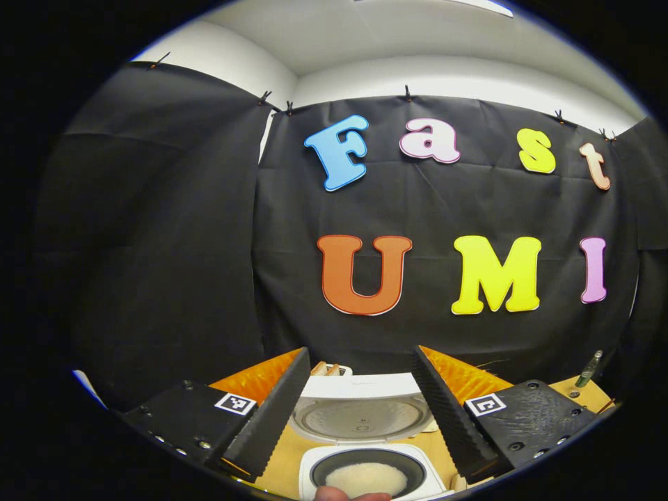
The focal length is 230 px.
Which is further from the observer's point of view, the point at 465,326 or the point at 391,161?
the point at 391,161

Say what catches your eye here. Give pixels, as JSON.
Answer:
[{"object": "white rice cooker", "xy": [360, 389]}]

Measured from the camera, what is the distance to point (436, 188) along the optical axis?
0.645 meters

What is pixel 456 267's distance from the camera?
611 mm

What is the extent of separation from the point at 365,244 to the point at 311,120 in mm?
656

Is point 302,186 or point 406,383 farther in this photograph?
point 302,186

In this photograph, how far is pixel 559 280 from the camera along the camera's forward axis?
17.58 inches

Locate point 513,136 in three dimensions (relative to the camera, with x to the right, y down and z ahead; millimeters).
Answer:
(652, -511, 521)

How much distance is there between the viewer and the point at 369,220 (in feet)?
2.335

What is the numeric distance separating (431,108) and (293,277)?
0.910 meters

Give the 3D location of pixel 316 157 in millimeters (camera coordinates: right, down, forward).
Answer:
(-79, -402, 785)

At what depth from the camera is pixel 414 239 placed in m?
0.661

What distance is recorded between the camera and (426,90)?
2.199 ft

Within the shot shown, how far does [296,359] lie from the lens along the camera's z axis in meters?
0.125

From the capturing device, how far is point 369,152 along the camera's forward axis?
729mm

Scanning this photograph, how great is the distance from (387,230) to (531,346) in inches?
27.54

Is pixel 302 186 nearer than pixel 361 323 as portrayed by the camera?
No

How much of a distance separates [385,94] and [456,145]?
45.3 centimetres
